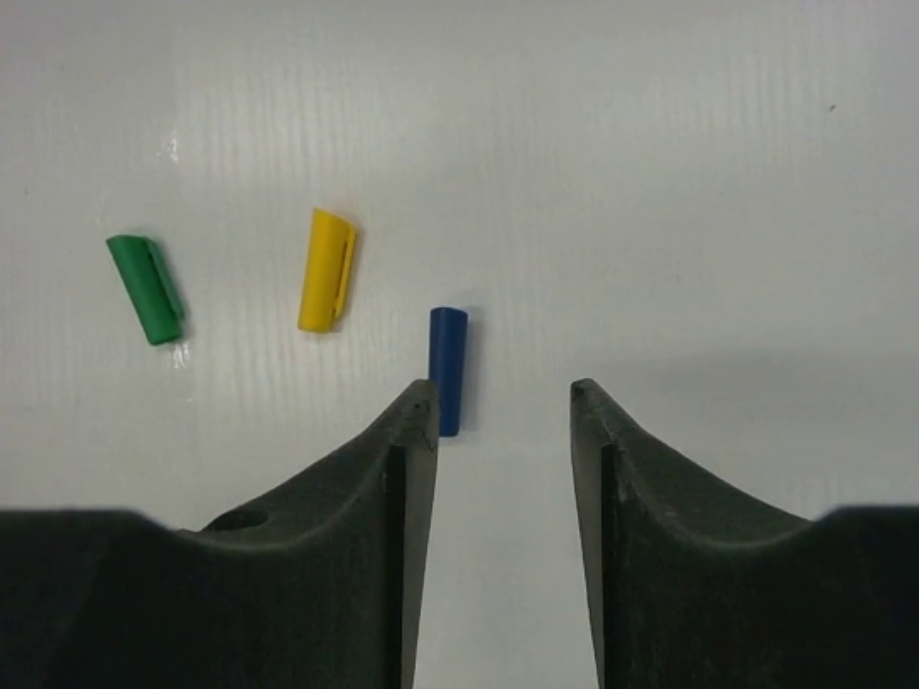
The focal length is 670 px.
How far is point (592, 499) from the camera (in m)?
0.104
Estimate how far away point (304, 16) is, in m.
0.233
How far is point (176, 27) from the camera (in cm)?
24.1
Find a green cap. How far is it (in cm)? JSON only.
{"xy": [137, 255], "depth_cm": 23.5}
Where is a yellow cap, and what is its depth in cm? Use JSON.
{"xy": [333, 237], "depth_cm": 22.3}
